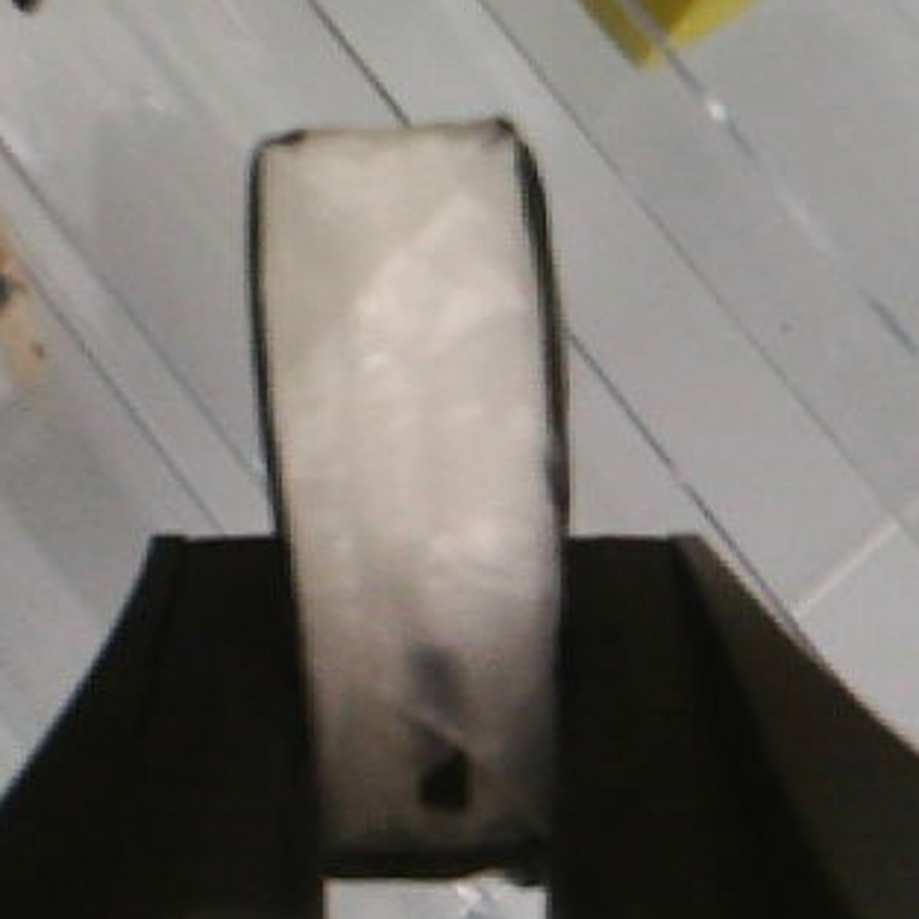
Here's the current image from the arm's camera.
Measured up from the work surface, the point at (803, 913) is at 24 cm.
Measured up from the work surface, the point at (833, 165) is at 0 cm.
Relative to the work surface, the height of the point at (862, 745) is 23 cm.
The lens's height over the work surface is 31 cm.
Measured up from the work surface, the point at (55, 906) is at 23 cm.
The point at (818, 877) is 24 cm above the work surface.
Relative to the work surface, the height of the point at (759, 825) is 23 cm.
